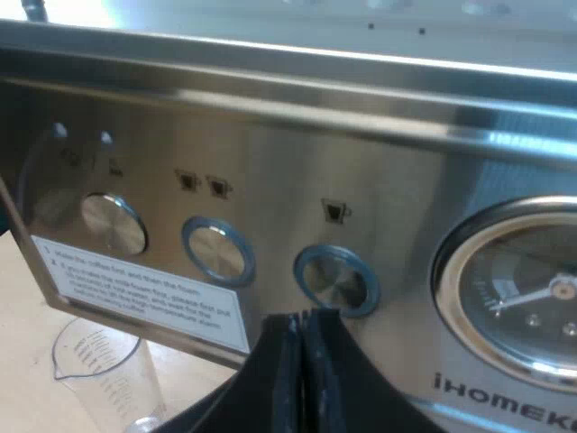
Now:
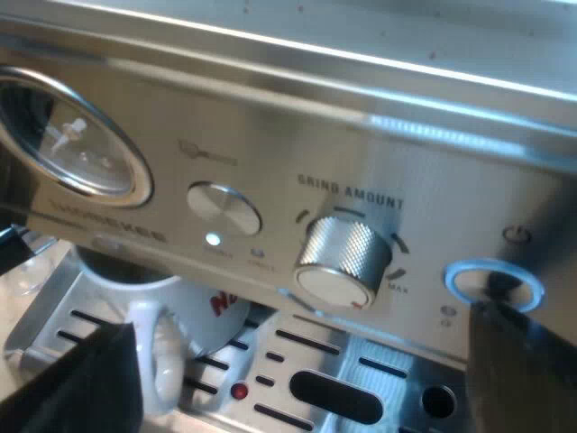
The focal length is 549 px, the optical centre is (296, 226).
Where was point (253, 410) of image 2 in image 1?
out of view
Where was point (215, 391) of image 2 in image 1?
out of view
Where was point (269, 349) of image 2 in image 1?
out of view
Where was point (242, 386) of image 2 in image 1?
out of view
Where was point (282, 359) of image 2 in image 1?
out of view
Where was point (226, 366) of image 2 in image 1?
out of view
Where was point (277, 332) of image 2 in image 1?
out of view
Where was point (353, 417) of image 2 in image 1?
out of view
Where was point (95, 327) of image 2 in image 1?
out of view
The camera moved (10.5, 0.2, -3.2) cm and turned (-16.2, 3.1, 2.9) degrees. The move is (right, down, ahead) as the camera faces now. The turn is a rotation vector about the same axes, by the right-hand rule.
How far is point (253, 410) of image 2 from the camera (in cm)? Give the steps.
Same point in image 1: out of view, so can't triangulate
Depth ≈ 32.1 cm
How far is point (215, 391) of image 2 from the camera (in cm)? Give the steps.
Same point in image 1: out of view, so can't triangulate
Depth ≈ 32.9 cm
